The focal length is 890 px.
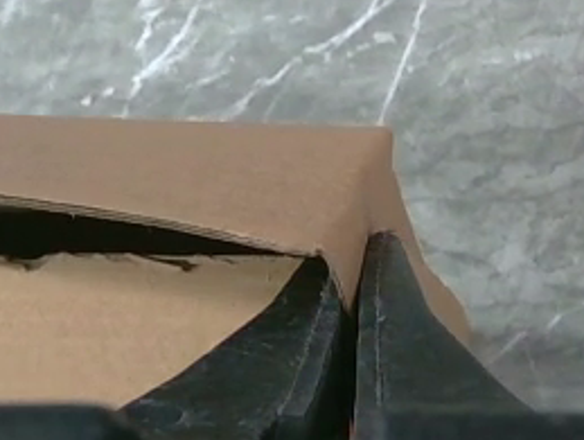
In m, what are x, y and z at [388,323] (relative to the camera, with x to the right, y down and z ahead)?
(0.011, 0.012, 0.102)

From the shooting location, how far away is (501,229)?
1.103ft

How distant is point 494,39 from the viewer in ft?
1.165

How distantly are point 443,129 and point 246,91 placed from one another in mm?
85

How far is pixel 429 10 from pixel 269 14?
70mm

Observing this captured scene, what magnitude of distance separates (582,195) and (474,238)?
45 mm

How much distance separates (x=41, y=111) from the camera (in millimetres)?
400

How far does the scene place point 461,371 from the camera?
8.8cm

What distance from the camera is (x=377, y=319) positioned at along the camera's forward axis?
0.103m

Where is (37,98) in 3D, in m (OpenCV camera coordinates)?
(-0.111, -0.054, 0.402)

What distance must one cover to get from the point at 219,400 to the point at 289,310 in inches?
1.07

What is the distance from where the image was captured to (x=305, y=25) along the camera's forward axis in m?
0.378

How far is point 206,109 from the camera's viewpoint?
0.380 meters

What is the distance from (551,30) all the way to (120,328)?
23.5cm

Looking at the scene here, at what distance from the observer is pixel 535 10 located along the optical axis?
1.161ft

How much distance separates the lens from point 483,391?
0.271ft

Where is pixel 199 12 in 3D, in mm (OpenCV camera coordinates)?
(-40, -92, 392)
